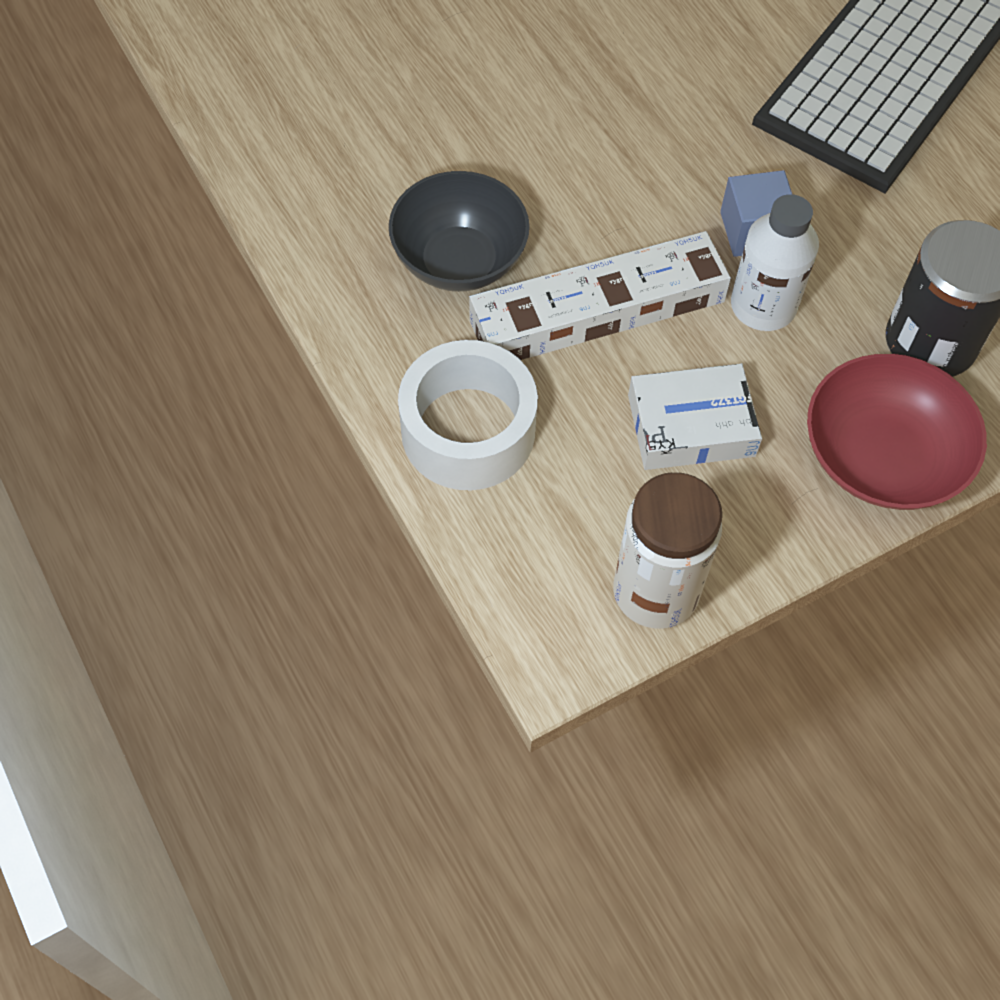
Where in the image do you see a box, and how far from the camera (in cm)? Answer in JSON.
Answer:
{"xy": [601, 297], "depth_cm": 110.6}

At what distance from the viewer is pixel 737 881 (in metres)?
1.642

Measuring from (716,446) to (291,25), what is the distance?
22.29 inches

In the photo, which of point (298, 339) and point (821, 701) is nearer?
point (298, 339)

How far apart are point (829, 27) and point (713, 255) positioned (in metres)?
0.297

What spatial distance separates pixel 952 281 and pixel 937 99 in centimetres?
28.2

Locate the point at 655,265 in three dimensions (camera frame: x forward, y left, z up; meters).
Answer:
(1.121, -0.122, 0.184)

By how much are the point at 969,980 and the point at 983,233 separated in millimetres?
932

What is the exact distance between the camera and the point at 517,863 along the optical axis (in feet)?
5.407

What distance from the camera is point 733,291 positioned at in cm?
113.6

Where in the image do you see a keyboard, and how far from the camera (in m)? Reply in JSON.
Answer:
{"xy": [880, 82], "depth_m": 1.236}

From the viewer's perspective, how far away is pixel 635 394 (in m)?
1.072

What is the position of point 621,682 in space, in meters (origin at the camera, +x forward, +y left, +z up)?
(0.995, -0.085, -0.127)

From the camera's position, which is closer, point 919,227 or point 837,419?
point 837,419

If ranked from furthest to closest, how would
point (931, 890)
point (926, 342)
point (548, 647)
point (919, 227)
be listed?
1. point (931, 890)
2. point (919, 227)
3. point (926, 342)
4. point (548, 647)

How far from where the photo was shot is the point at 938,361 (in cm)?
109.0

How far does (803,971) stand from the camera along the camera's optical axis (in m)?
1.597

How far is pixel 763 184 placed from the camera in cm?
114.4

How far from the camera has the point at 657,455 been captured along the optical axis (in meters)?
1.056
